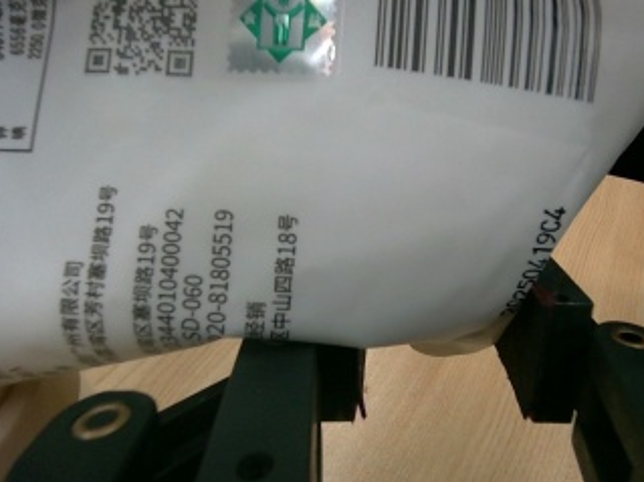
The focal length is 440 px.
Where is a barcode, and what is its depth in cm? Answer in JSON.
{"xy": [517, 45], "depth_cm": 6.2}
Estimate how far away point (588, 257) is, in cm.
27.4
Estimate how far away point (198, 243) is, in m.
0.06
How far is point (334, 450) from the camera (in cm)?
17.1
